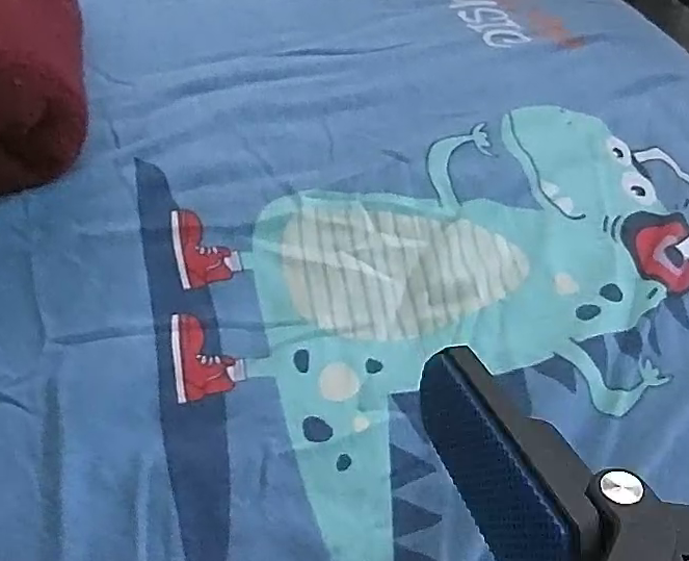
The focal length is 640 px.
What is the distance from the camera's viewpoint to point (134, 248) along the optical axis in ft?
1.10

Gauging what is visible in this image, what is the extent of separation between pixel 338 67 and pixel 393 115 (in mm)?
70

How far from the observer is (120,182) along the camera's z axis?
1.183 ft

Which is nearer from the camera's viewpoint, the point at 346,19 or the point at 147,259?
the point at 147,259

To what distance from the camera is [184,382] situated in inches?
11.66

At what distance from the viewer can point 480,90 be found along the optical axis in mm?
467

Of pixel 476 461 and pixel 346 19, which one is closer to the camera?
pixel 476 461

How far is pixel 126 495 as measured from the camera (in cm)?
26.0

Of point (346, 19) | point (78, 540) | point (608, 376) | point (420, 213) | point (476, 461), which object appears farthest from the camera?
point (346, 19)

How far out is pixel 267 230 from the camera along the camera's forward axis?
35.8cm

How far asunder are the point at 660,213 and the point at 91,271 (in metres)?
0.36

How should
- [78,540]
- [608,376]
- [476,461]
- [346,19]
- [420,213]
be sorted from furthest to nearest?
[346,19]
[420,213]
[608,376]
[78,540]
[476,461]

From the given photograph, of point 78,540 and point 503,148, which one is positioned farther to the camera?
point 503,148

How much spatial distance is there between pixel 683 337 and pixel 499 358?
123mm

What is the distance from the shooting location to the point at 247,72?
451 millimetres

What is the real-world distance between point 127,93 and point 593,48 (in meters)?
0.41

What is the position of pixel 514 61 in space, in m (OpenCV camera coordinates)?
(0.148, -0.170, 0.501)

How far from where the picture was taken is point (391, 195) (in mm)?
383

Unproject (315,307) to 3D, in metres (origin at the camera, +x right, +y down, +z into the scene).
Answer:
(-0.015, 0.014, 0.332)

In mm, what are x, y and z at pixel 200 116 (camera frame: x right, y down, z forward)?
(-95, -109, 412)

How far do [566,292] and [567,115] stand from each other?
0.554 feet

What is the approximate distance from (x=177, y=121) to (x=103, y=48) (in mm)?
124

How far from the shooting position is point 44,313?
30.5 cm
